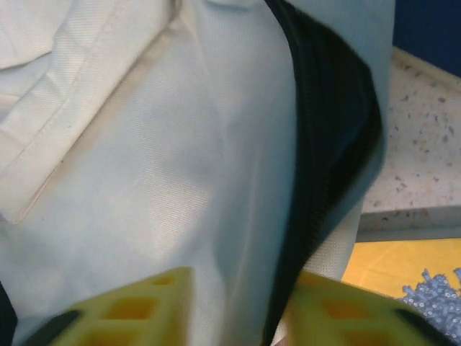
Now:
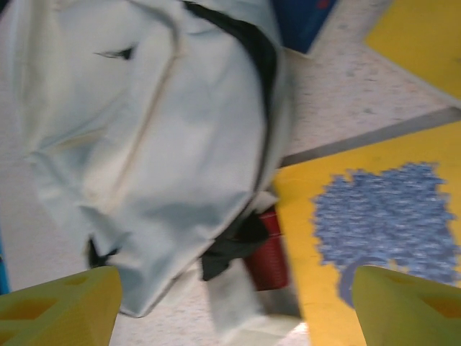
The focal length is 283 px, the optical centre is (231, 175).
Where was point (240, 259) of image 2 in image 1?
out of view
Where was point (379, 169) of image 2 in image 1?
out of view
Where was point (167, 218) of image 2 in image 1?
hidden
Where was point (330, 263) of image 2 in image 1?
out of view
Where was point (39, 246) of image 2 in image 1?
out of view
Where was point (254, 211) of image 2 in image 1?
hidden
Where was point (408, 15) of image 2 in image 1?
out of view
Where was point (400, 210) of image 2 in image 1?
out of view
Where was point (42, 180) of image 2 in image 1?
out of view
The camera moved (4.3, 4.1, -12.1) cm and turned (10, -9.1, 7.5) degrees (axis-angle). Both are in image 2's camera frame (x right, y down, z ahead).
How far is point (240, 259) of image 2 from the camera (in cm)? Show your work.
In image 1: out of view, so can't triangulate
Estimated depth ≈ 22.4 cm
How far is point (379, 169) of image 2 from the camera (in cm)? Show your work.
In image 1: out of view, so can't triangulate
Estimated depth ≈ 19.2 cm
